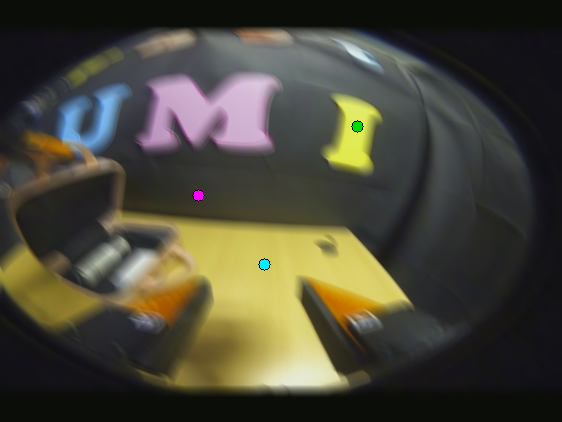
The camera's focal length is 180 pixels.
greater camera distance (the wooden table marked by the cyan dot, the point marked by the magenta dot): The point marked by the magenta dot
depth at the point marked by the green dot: 464 mm
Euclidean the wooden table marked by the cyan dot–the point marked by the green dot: 551 mm
